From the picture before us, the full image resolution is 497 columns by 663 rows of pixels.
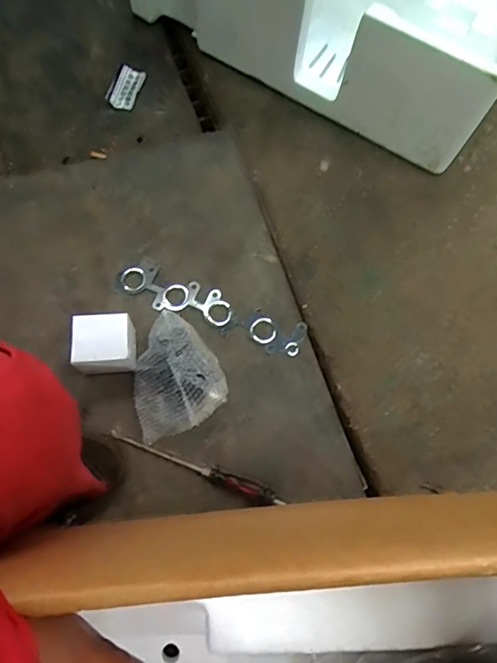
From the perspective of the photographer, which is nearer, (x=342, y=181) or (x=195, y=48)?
(x=342, y=181)

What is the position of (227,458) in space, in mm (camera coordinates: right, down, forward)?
(-31, 184, 646)

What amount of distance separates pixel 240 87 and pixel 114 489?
0.770 metres

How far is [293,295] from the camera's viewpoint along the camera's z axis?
0.736 m

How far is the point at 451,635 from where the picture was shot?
0.380m

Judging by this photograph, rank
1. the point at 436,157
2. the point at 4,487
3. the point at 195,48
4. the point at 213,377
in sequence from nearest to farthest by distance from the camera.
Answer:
the point at 4,487, the point at 213,377, the point at 436,157, the point at 195,48

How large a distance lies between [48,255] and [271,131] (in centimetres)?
46.6

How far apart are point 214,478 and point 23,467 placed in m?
0.400

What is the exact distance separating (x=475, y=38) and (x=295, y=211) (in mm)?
428

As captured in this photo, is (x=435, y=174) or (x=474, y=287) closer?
(x=474, y=287)

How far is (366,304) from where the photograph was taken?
0.728 meters

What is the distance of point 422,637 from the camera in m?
0.383

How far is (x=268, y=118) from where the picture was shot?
0.858 m

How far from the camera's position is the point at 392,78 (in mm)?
726

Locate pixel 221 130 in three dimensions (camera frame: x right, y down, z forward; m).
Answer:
(-0.051, -0.376, 0.832)

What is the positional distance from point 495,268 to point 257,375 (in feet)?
1.467

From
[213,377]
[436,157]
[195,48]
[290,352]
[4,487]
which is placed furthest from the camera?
[195,48]

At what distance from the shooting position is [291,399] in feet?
2.142

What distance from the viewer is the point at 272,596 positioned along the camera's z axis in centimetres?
38.6

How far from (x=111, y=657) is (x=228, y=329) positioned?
46.3 centimetres

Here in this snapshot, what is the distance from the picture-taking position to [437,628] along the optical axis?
382 mm

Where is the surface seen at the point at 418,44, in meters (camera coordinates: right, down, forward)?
(0.248, -0.420, 0.651)
